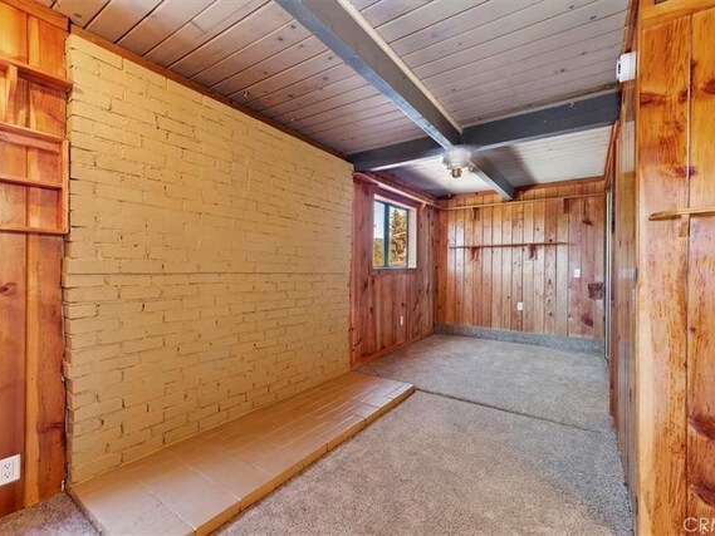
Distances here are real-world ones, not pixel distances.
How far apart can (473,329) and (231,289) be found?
13.5 feet

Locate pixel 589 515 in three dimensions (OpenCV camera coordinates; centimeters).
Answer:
(110, 117, 152)

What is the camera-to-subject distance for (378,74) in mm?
1713

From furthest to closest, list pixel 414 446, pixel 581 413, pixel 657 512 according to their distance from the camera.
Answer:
pixel 581 413 > pixel 414 446 > pixel 657 512

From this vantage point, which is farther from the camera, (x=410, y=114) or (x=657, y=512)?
(x=410, y=114)

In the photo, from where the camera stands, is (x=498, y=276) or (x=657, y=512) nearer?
(x=657, y=512)

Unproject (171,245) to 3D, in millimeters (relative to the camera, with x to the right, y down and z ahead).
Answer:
(-1129, -138, 2017)

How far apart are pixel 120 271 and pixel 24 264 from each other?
1.19ft

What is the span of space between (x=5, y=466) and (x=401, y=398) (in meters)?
2.39

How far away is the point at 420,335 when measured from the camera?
519 centimetres

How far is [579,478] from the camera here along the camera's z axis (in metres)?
1.78

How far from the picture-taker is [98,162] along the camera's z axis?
173cm

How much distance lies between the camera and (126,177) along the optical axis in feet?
5.99

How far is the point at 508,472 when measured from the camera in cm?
185

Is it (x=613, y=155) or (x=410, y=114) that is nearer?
(x=410, y=114)

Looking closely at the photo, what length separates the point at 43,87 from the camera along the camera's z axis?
1.61 metres

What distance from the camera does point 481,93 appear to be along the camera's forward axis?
85.8 inches

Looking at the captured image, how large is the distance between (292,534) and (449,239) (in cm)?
480

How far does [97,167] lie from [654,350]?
8.75 ft

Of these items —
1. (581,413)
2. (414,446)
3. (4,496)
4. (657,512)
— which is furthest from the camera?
(581,413)

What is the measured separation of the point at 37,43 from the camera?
1.58m

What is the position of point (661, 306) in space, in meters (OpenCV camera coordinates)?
(1.16, 0.15, 1.22)

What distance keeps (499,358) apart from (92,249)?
411 cm
